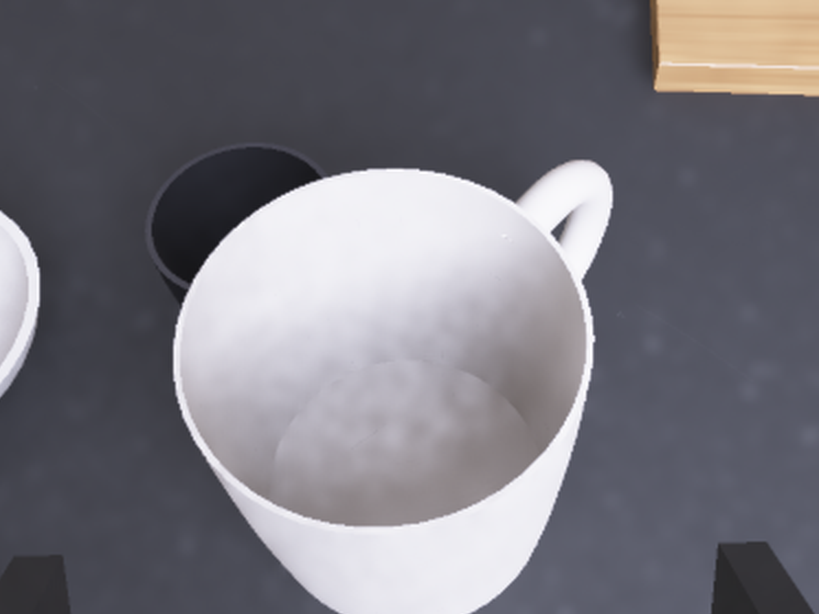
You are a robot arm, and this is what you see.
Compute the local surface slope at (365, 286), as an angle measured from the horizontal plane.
87 deg
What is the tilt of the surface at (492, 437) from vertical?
90 deg
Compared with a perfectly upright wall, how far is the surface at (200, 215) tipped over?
5 deg
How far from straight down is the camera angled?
32 deg
